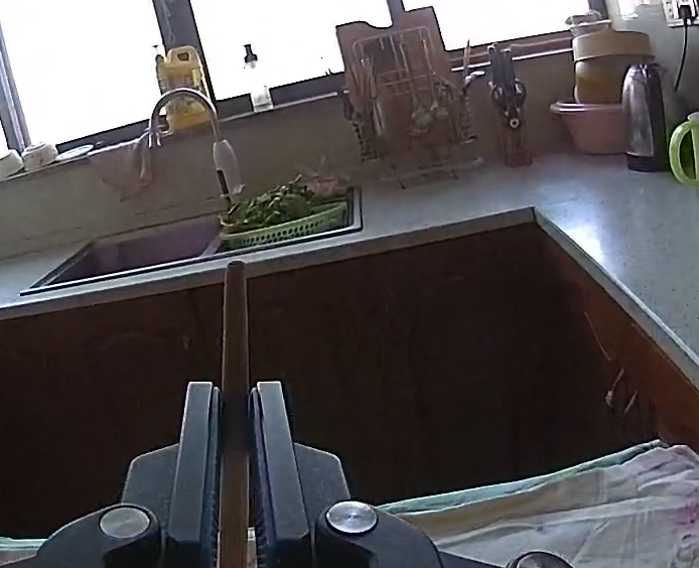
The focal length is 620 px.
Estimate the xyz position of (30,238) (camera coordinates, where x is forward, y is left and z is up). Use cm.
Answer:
(177.4, 100.1, 13.7)

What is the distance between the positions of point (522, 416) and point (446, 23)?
3.736 ft

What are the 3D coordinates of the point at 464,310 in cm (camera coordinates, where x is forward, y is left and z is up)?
(124.7, -23.5, -5.5)

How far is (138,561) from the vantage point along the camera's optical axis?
2.75 inches

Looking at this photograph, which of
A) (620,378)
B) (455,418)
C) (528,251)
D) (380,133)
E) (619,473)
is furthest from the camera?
(380,133)

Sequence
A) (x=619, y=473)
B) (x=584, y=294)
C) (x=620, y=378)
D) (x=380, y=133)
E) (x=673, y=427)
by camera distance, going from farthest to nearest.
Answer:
1. (x=380, y=133)
2. (x=584, y=294)
3. (x=620, y=378)
4. (x=673, y=427)
5. (x=619, y=473)

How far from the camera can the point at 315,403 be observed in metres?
1.33

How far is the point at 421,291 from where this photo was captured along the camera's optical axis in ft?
4.05

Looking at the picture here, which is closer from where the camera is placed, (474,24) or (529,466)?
(529,466)

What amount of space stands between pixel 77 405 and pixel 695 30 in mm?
1725

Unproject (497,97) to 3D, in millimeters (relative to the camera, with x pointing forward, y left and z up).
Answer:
(1465, -378, 450)

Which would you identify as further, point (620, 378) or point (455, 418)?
point (455, 418)

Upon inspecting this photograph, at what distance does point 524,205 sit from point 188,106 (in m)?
0.96

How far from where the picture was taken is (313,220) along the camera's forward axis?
4.365 feet

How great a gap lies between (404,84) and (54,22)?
119.7 cm

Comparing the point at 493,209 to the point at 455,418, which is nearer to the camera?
the point at 493,209

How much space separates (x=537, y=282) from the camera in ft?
4.01

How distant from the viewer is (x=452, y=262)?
1213 mm

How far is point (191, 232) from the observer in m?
1.65

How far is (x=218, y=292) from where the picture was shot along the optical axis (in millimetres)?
1239

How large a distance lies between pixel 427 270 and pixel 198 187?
788 millimetres

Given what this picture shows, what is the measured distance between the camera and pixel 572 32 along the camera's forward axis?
163.1 cm

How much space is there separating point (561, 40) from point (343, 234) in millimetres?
1006
